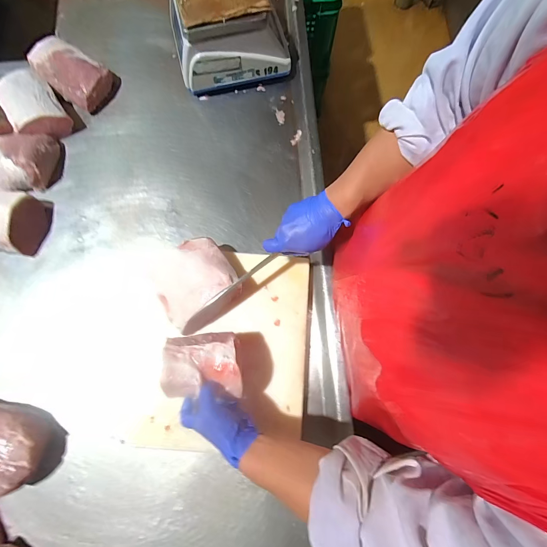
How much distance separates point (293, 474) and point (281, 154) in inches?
24.93

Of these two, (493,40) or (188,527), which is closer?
(493,40)

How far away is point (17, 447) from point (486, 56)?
85.2 cm

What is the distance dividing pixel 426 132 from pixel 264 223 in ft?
1.16

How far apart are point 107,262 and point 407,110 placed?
617 millimetres

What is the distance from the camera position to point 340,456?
0.33 meters

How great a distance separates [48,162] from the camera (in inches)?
25.44

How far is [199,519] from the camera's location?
1.693 feet

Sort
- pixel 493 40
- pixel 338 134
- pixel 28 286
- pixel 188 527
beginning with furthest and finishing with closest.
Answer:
pixel 338 134 → pixel 28 286 → pixel 188 527 → pixel 493 40

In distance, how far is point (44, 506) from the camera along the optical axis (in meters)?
0.53

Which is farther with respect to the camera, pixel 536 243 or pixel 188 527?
pixel 188 527

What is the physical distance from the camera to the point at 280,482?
358 millimetres

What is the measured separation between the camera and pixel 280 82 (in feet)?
2.44

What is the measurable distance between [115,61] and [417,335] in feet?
3.08

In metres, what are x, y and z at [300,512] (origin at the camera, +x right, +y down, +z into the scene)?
(0.031, 0.276, 0.337)

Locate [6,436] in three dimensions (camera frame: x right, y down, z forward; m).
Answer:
(-0.462, 0.281, 0.503)

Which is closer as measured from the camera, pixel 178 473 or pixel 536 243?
pixel 536 243

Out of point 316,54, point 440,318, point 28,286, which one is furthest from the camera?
point 316,54

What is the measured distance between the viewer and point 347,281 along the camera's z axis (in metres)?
0.39

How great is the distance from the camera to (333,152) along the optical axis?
1746 millimetres

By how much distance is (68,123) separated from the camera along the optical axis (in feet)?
2.21

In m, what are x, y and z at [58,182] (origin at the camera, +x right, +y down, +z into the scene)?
(-0.497, -0.210, 0.672)

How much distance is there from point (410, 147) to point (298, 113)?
434mm
